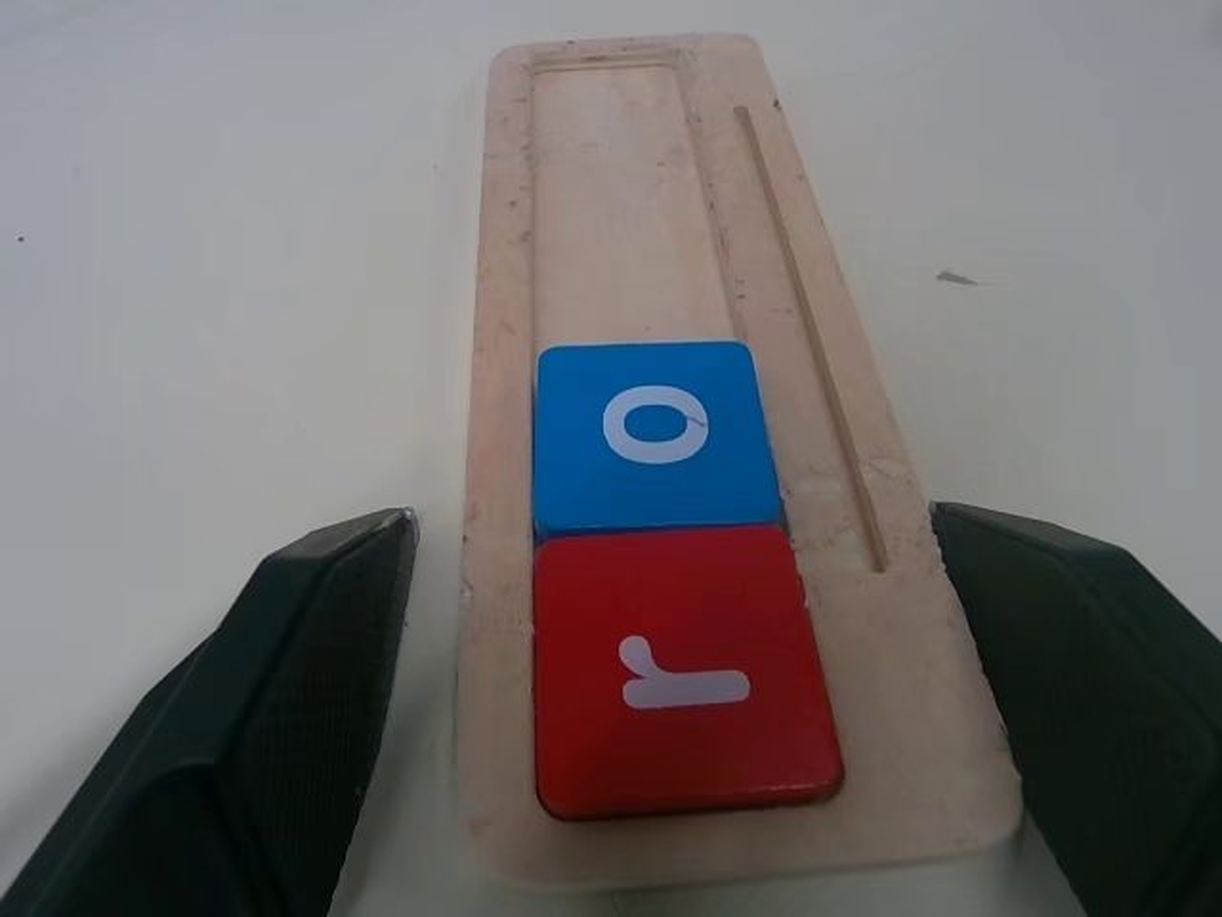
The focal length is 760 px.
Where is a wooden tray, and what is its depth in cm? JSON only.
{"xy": [652, 214], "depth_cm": 13.3}
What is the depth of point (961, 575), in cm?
9.2
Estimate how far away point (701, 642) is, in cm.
8.0
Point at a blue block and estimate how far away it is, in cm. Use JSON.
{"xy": [652, 434], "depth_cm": 9.5}
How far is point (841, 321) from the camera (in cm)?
11.4
